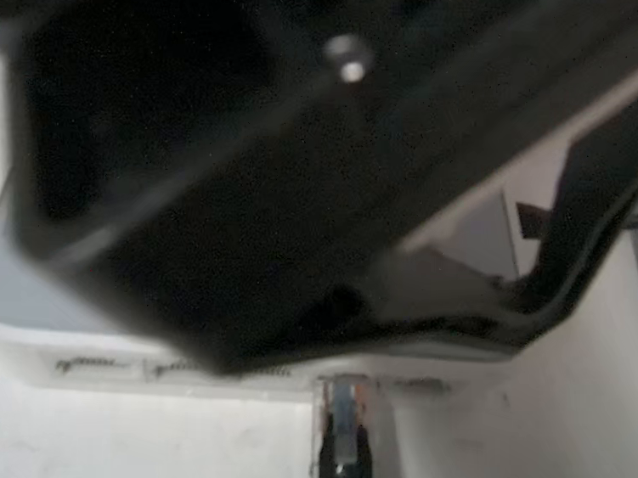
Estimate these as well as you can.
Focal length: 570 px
[request] Give me the direct distance from the surface at (43, 332) to the surface at (256, 435). (Unit: centimeters) Don't use digits.
[reply] four centimetres
[request] What is the true 3D distance from the surface at (613, 442) to the surface at (295, 397), in centimeters? Don't use digits.
[reply] seven centimetres
[request] Tell me if the surface at (613, 442) is nearer to the camera than 31 centimetres.
[reply] yes
[request] The surface at (256, 435) nearer to the lens than the surface at (43, 332)?
[reply] no
[request] What is the Euclidean distance between the surface at (206, 410) and the surface at (179, 471), in centimeters? Don't use digits.
[reply] one centimetre
[request] What's the distance from my viewpoint to the surface at (207, 437), in centimeters? Don't use digits.
[reply] eleven centimetres
[request] how far away is the surface at (295, 397) from the camera in this shot
(Unit: centimeters) Don't use digits.
[reply] twelve centimetres
[request] Does the surface at (206, 410) lie beyond 30 centimetres of the camera?
[reply] no
